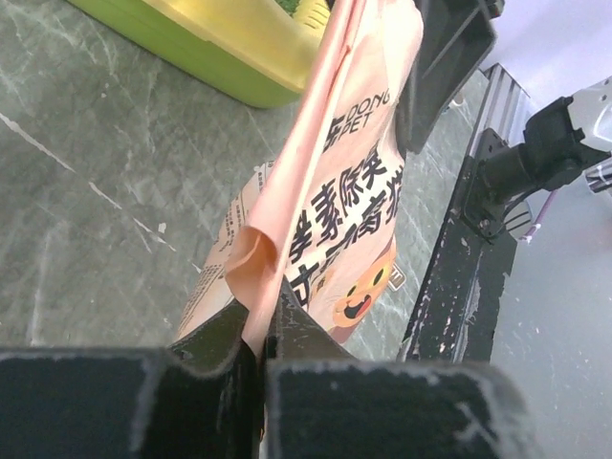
For this image, determine the depth of the surface at (63, 61). Answer in a sentence.
Relative to the camera, the surface at (63, 61) sits at a depth of 0.325 metres.

Does the camera see the surface at (248, 350) at a greater distance than the surface at (454, 234)?
no

The surface at (547, 199) and the surface at (41, 253): which of them is farther from the lens? Answer in a sentence.
Comparing how far the surface at (547, 199) and the surface at (41, 253) are from the camera, the farther is the surface at (547, 199).

